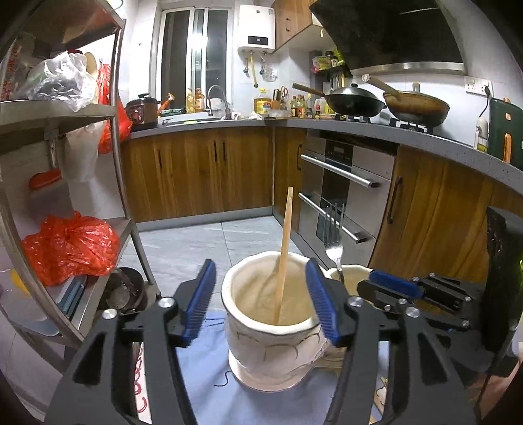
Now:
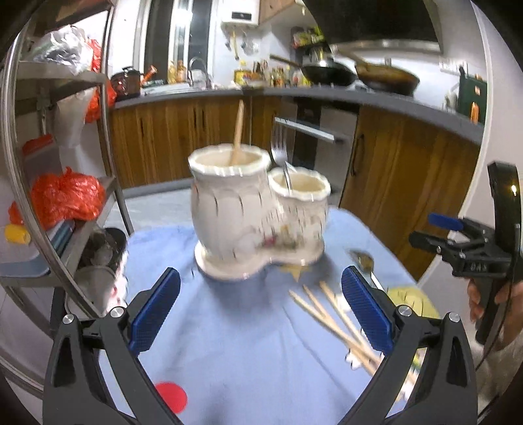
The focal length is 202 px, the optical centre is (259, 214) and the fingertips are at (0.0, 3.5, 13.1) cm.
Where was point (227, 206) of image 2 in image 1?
[278, 356]
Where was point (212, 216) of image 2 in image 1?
[259, 362]
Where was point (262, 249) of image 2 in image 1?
[310, 365]
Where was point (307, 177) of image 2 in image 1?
[358, 271]
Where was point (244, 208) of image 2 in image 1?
[298, 355]
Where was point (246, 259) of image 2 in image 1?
[291, 376]
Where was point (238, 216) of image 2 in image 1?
[290, 362]
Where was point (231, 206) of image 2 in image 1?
[283, 356]
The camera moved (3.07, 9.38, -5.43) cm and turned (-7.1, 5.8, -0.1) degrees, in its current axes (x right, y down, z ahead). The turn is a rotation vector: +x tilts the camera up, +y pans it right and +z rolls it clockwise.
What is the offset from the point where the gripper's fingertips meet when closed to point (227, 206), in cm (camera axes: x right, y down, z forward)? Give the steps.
Same point in image 1: (278, 356)
Lens distortion: too large to triangulate
Depth by eye ≈ 18.5 cm
Right of the camera = (x - centre x) · depth / focal length = (227 - 259) · 18.5 / 202 = -2.9 cm
Down from the camera = (y - centre y) · depth / focal length = (206 - 214) · 18.5 / 202 = -0.7 cm
From the fingertips = (right, down, depth) - fingertips = (-2.9, -0.7, 18.5) - (0.0, 3.5, 13.1) = (-2.9, -4.2, 5.4) cm
Would closing now pinch that exact spot? no
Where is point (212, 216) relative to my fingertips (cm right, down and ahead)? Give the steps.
Same point in image 1: (259, 362)
Lens distortion: too large to triangulate
Depth by eye ≈ 19.0 cm
Right of the camera = (x - centre x) · depth / focal length = (212 - 259) · 19.0 / 202 = -4.4 cm
Down from the camera = (y - centre y) · depth / focal length = (216 - 214) · 19.0 / 202 = 0.2 cm
From the fingertips = (right, down, depth) - fingertips = (-4.4, 0.2, 19.0) - (0.0, 3.5, 13.1) = (-4.4, -3.3, 5.9) cm
Would closing now pinch that exact spot? no
